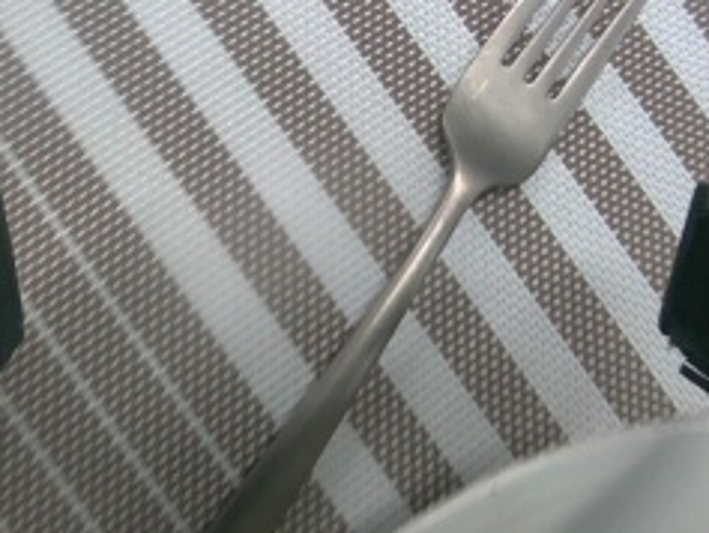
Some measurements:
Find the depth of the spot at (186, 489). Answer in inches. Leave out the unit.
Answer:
4.5
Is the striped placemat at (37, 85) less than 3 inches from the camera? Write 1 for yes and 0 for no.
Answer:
0
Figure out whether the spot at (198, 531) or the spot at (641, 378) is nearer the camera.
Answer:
spot at (198, 531)
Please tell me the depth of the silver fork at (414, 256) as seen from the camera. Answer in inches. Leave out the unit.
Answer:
5.0
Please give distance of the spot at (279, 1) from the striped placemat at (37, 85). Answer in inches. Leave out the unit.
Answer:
1.9
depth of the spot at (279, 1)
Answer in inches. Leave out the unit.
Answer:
5.0
